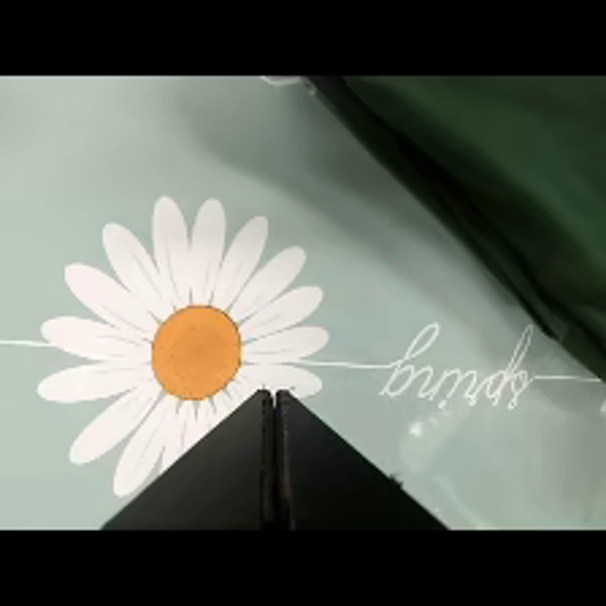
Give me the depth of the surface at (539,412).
Approx. 35.4cm.

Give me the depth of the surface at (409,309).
Approx. 30.5cm.

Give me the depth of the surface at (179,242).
Approx. 24.8cm.

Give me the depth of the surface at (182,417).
Approx. 25.6cm.

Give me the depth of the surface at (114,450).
Approx. 24.5cm.

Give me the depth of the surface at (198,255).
Approx. 25.2cm.

